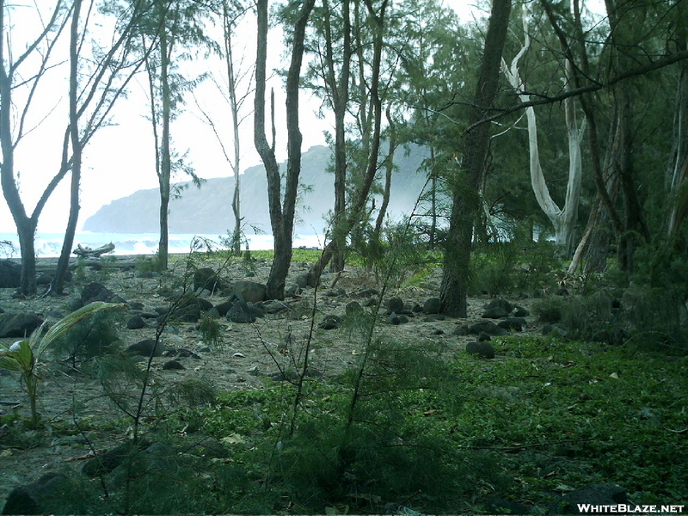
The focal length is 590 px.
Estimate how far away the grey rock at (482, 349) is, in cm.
686.7
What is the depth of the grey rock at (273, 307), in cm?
995.3
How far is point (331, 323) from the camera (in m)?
8.188
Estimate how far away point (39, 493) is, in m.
2.609
